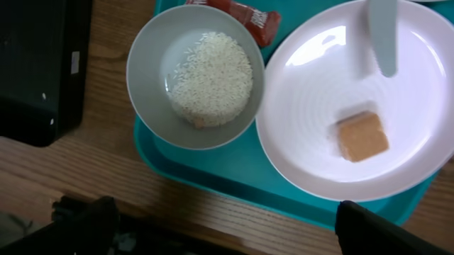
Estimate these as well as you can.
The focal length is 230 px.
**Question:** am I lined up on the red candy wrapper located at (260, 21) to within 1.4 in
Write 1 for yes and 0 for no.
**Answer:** 0

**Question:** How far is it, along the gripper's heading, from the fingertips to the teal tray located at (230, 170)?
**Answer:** 5.7 in.

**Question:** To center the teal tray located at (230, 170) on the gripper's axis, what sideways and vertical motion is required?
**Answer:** Right by 0.2 in, down by 3.4 in.

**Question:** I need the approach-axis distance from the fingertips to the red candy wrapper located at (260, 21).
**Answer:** 6.0 in.

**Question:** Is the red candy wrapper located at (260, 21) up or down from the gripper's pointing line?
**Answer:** Up.

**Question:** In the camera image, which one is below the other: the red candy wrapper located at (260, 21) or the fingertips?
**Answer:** The fingertips.

